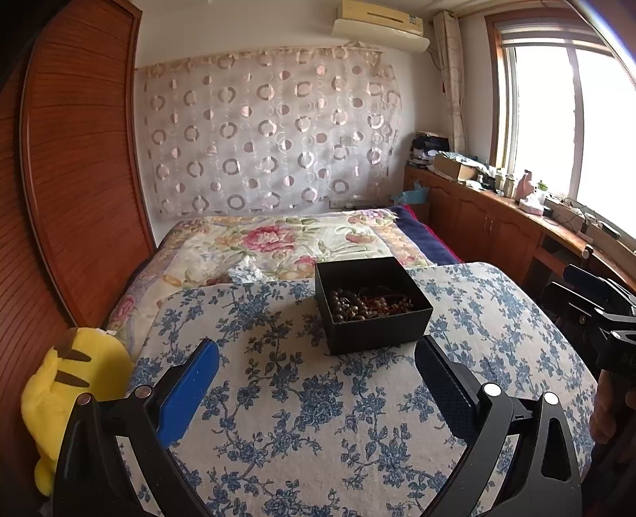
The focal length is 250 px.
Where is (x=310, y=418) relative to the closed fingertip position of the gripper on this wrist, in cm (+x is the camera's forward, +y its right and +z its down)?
(8.5, -0.7, 11.5)

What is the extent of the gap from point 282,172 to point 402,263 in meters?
1.423

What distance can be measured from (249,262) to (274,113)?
143.3 cm

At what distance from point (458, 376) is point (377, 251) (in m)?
1.050

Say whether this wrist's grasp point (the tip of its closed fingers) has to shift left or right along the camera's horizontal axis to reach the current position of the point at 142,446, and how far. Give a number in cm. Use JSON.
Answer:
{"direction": "left", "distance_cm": 4.6}

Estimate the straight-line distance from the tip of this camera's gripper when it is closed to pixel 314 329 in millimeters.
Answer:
198

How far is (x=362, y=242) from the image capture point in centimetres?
117.0

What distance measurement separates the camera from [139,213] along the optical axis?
39.05 inches

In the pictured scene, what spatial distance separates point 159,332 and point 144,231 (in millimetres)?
1057

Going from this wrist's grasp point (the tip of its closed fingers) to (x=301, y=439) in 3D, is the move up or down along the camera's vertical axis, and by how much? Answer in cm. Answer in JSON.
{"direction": "down", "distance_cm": 12.7}

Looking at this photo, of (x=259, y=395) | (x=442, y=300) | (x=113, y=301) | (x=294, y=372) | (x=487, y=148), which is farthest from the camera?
(x=487, y=148)

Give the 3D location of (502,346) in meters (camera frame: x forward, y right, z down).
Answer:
(0.272, 0.272, 0.111)

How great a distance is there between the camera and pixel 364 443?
0.622ft

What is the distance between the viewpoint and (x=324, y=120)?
5.836 ft

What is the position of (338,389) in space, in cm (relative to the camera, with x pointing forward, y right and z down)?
(24.6, 2.3, 13.0)

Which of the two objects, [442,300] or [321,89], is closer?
[442,300]

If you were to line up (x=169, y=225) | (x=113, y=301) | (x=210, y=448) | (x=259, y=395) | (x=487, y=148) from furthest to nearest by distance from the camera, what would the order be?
(x=169, y=225)
(x=487, y=148)
(x=113, y=301)
(x=259, y=395)
(x=210, y=448)

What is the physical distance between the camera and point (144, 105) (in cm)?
132.9

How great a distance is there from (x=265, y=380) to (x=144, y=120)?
7.566 feet

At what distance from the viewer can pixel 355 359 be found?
0.919ft

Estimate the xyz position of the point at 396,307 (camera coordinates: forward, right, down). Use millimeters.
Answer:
(317, 106, 49)

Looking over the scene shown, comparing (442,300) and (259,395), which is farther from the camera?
(442,300)

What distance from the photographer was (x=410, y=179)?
2067 mm

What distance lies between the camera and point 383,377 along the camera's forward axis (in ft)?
0.839

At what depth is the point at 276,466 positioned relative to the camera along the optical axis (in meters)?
0.169

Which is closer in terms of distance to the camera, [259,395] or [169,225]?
[259,395]

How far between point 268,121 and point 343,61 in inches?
33.61
